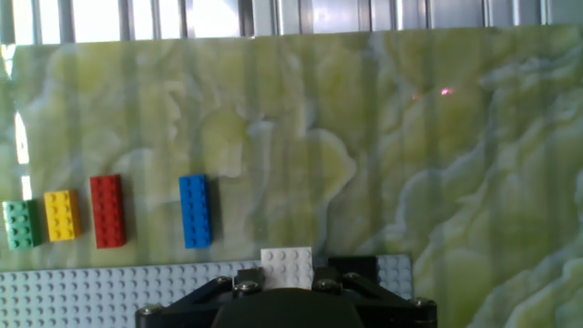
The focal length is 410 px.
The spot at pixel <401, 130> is 0 mm above the tabletop.
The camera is 278 mm above the tabletop.
